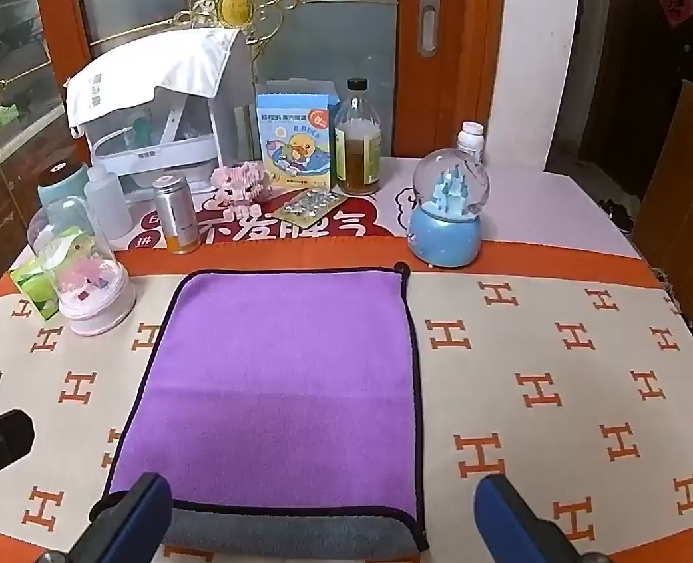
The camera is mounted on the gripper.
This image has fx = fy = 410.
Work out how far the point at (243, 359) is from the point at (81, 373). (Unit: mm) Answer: ~208 mm.
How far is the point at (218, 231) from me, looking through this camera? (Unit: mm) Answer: ~610 mm.
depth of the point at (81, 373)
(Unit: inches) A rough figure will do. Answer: ~16 in.
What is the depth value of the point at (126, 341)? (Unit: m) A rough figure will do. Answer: ~0.44 m.
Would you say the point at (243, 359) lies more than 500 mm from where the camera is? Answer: No.
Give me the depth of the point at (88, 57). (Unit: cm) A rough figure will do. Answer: ~62 cm.
